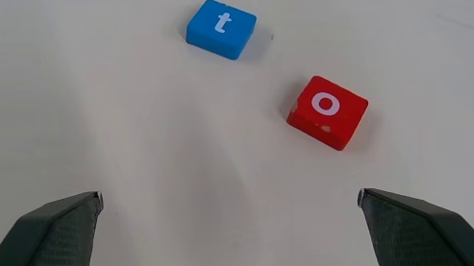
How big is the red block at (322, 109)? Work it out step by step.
True size ≈ 3.1 cm
Edge pixels: (299, 97), (356, 127)
Size in pixels = √((356 - 299)² + (127 - 97)²) = 64 px
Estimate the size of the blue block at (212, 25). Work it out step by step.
True size ≈ 3.2 cm
Edge pixels: (192, 18), (248, 39)
Size in pixels = √((248 - 192)² + (39 - 18)²) = 60 px
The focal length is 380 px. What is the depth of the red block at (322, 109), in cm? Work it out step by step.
Distance = focal length · true size / size in pixels = 380 · 3.1 / 64 = 18.4 cm
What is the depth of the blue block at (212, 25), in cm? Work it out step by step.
Distance = focal length · true size / size in pixels = 380 · 3.2 / 60 = 20.3 cm
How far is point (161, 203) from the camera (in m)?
0.157
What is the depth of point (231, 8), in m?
0.213
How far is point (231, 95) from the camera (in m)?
0.191
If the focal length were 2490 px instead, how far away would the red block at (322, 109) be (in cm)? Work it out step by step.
Distance = focal length · true size / size in pixels = 2490 · 3.1 / 64 = 120.6 cm
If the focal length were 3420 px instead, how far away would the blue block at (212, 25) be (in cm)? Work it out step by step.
Distance = focal length · true size / size in pixels = 3420 · 3.2 / 60 = 182.4 cm
